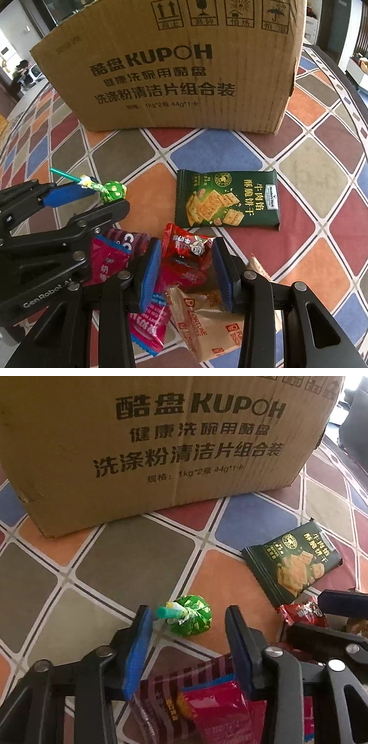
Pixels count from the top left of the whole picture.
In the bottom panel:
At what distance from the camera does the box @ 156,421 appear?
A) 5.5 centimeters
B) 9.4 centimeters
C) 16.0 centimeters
B) 9.4 centimeters
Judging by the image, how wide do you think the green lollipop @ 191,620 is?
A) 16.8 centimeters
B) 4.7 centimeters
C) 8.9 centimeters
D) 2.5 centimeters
D) 2.5 centimeters
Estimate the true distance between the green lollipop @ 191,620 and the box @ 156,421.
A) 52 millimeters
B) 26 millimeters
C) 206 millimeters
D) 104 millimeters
D) 104 millimeters
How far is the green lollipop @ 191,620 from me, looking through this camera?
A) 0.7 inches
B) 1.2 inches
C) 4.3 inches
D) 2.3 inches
C) 4.3 inches
